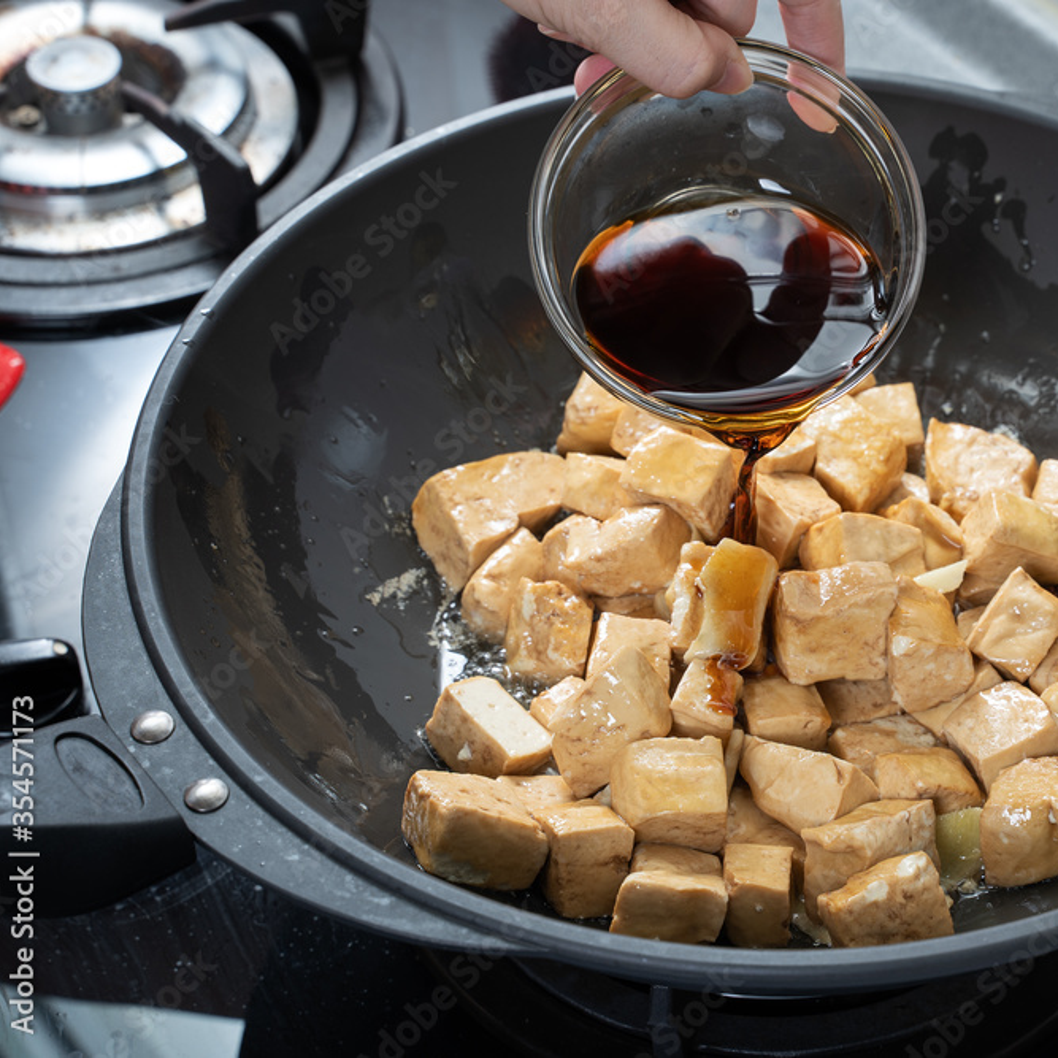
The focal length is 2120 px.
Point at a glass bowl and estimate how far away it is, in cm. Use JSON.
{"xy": [751, 195], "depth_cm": 57.3}
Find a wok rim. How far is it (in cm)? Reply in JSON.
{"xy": [797, 962], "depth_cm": 43.4}
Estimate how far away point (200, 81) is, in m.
0.683
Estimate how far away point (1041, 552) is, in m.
0.585
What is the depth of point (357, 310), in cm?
59.1
